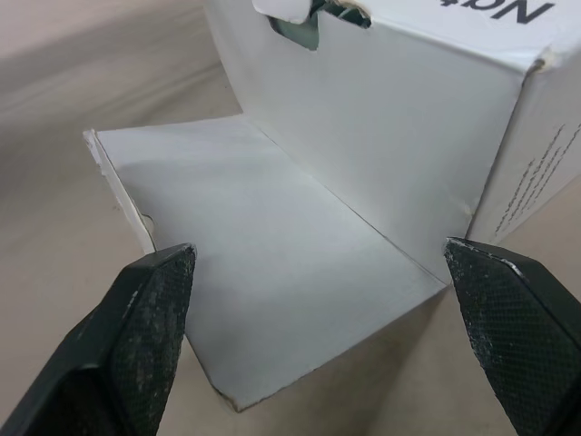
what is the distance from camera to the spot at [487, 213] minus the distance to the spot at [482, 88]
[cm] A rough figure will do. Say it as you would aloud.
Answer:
two centimetres
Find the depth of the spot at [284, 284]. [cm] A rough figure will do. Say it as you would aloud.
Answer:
eleven centimetres
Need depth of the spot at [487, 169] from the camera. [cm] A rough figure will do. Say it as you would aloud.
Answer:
eight centimetres
